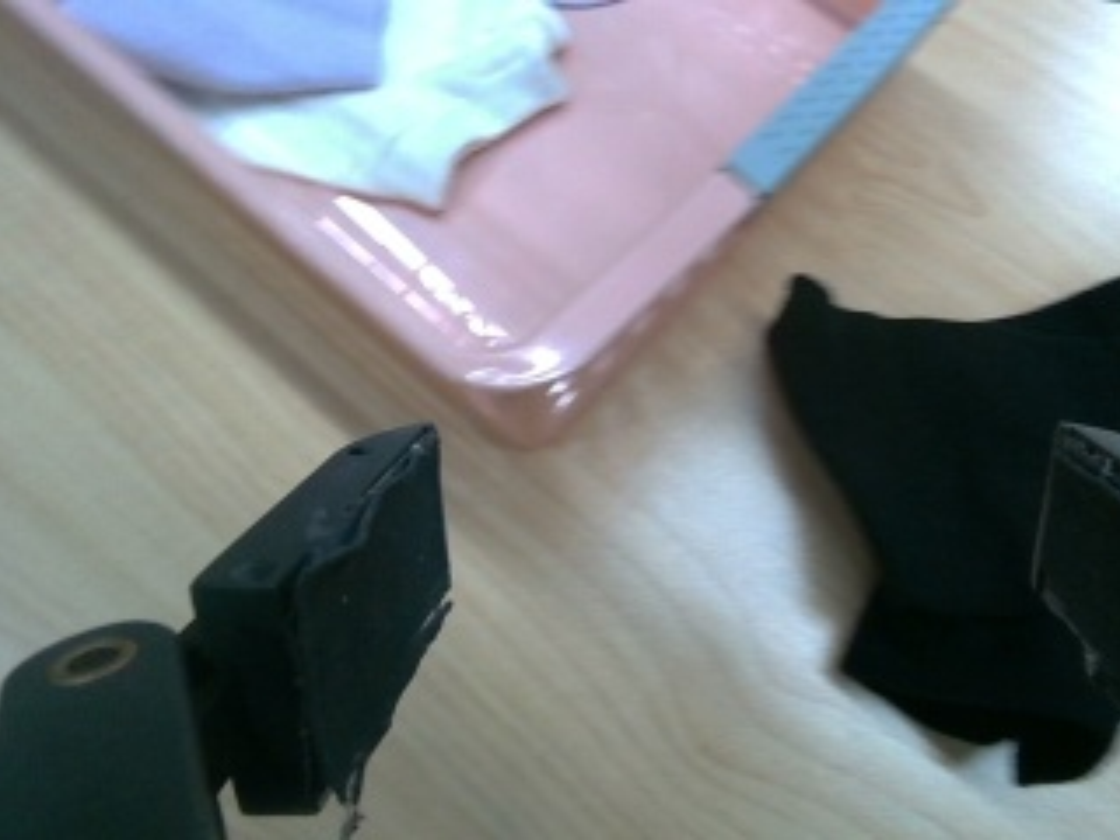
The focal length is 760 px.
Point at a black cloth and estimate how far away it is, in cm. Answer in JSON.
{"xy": [929, 400], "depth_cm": 21.0}
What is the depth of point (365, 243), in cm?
22.8
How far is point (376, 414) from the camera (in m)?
0.215
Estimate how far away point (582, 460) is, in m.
0.215
